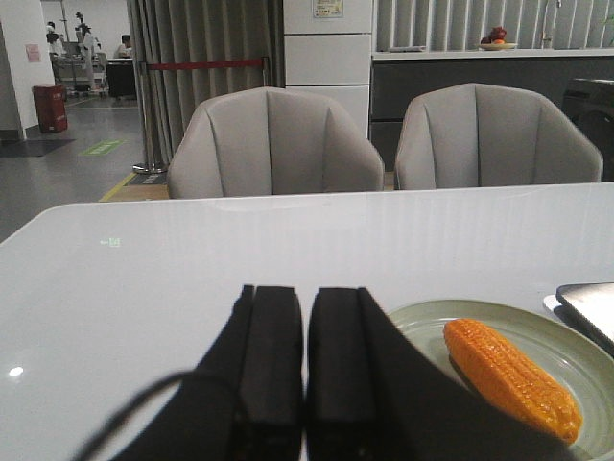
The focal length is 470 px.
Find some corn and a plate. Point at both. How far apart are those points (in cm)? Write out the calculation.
Corn: pixel (504, 375), depth ~ 33.6 cm
Plate: pixel (559, 350), depth ~ 40.6 cm
Difference in the image plane ~ 7.7 cm
Depth difference = 40.6 - 33.6 = 7.0 cm
Straight-line distance = sqrt(difference in the image plane**2 + depth difference**2) = sqrt(7.7**2 + 7.0**2) = 10.4 cm
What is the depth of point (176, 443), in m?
0.061
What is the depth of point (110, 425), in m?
0.357
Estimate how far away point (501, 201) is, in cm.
83.4
